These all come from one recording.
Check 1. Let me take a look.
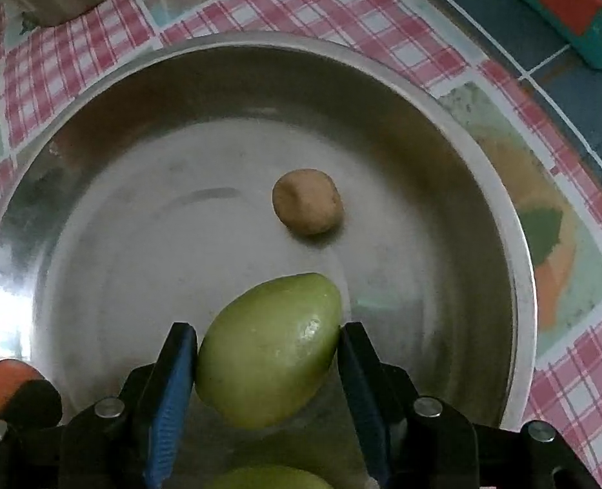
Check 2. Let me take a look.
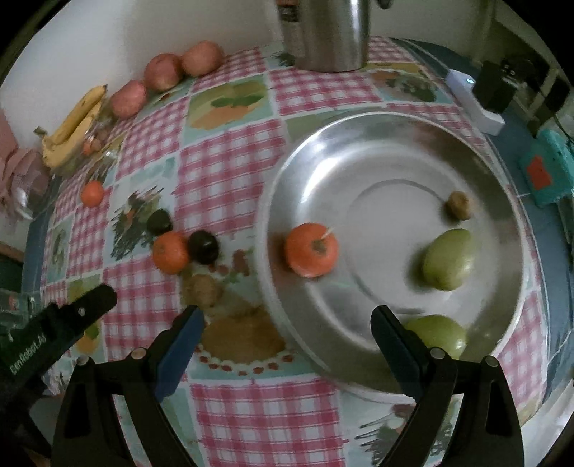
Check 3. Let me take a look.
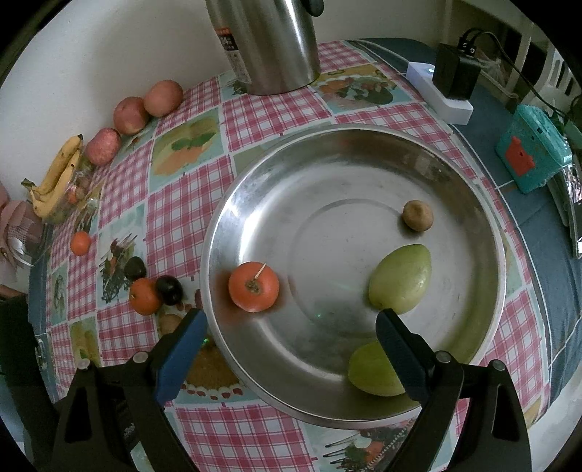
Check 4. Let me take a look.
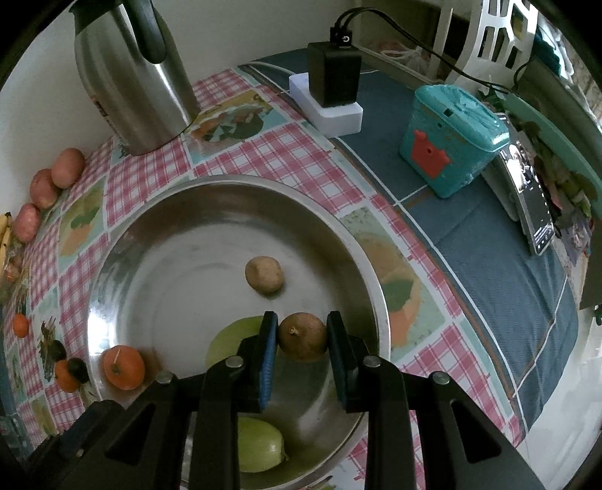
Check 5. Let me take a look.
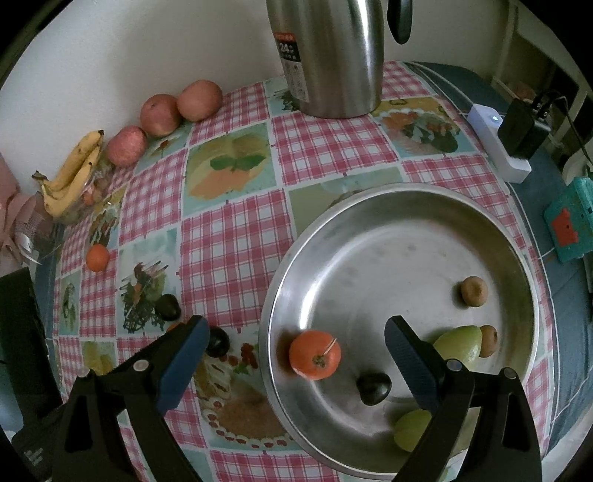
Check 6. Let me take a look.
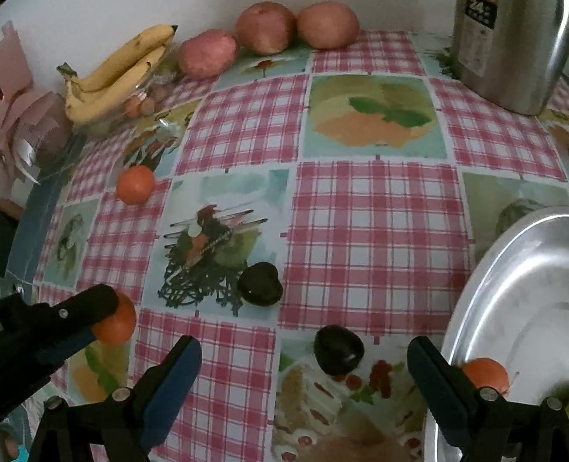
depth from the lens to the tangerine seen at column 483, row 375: 0.088 m
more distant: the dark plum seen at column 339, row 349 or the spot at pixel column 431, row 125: The spot at pixel column 431, row 125
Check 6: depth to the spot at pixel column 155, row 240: 0.213 m
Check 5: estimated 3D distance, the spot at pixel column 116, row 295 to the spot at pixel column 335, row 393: 0.277 m
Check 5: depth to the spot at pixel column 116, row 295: 0.223 m
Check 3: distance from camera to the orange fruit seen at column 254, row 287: 0.144 m
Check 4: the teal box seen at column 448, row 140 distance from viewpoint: 0.133 m
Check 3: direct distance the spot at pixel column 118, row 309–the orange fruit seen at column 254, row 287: 0.195 m
